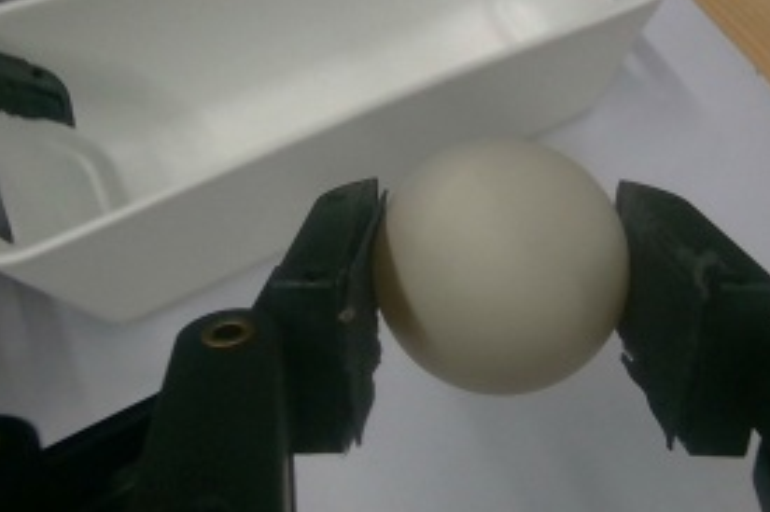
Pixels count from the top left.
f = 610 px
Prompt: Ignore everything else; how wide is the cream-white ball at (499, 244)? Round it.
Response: 4 cm

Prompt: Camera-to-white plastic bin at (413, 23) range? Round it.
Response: 33 cm

